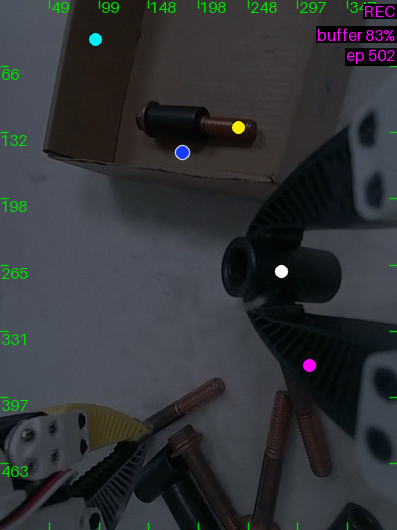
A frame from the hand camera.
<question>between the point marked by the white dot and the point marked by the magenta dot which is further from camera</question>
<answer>the point marked by the white dot</answer>
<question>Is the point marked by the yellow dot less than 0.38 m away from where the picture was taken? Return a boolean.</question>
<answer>true</answer>
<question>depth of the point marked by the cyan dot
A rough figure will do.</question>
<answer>0.22 m</answer>
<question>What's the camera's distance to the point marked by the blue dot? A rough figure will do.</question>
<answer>0.22 m</answer>
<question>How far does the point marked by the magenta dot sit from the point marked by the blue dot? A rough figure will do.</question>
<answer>0.16 m</answer>
